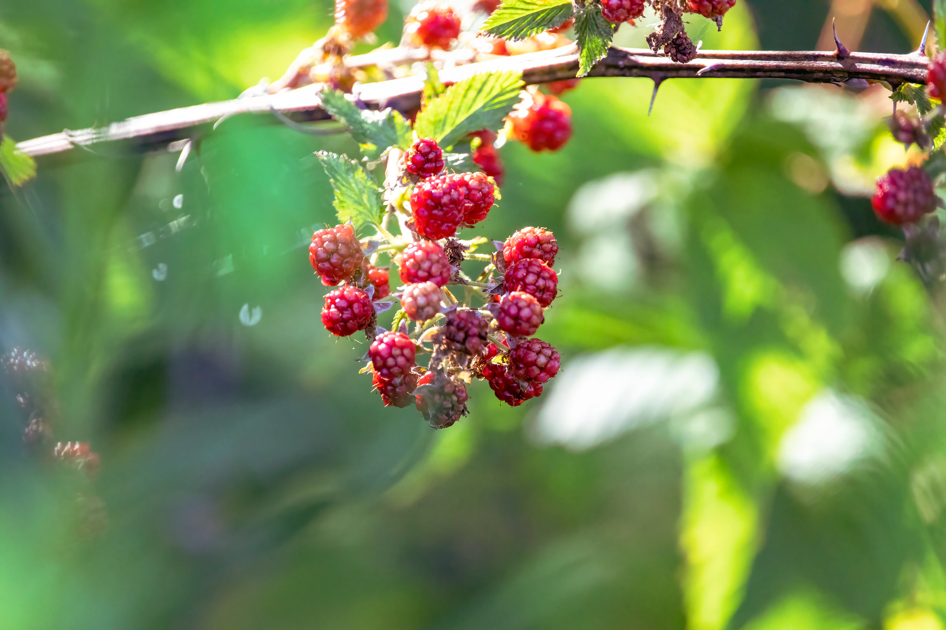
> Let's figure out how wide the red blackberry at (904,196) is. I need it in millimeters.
Approximately 17 millimeters
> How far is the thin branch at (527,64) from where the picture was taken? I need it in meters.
Approximately 0.230 meters
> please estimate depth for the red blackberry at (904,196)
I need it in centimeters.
Approximately 22.1 centimeters
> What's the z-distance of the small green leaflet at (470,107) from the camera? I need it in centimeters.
Approximately 21.0 centimeters
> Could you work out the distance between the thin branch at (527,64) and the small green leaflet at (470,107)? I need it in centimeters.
Approximately 3.2 centimeters
